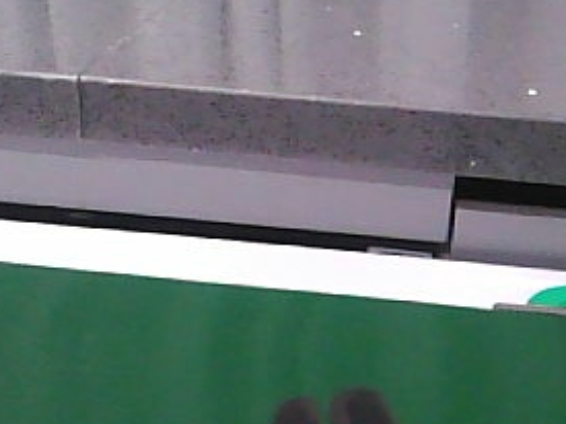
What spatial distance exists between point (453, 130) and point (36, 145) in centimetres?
24.6

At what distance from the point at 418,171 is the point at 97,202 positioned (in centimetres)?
19.5

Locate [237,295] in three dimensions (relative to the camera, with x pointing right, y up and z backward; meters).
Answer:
(-0.018, -0.033, -0.409)

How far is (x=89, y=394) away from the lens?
0.345 m

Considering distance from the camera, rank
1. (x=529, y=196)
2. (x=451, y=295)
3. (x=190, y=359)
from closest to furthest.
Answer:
(x=190, y=359)
(x=451, y=295)
(x=529, y=196)

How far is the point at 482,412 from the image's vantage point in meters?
0.341

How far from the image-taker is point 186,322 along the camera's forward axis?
0.389 metres

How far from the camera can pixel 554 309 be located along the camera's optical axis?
0.407 meters

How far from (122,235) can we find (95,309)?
21.8 centimetres

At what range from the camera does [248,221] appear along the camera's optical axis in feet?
2.018

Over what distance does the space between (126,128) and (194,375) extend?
266mm

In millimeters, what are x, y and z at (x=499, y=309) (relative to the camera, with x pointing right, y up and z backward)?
(87, -39, -405)

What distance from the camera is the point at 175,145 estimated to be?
0.594m

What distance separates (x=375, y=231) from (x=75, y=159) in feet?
0.605

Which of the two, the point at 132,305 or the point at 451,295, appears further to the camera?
the point at 451,295

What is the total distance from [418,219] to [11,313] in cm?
28.2

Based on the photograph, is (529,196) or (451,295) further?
(529,196)

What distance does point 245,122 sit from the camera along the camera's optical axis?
58.2cm

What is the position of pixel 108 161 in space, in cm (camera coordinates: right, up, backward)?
(-10.4, 3.0, -60.7)

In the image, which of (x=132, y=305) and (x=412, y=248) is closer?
(x=132, y=305)

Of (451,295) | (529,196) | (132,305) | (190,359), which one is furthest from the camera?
(529,196)

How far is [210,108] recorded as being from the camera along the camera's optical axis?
22.87 inches

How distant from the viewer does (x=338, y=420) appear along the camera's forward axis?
103 millimetres
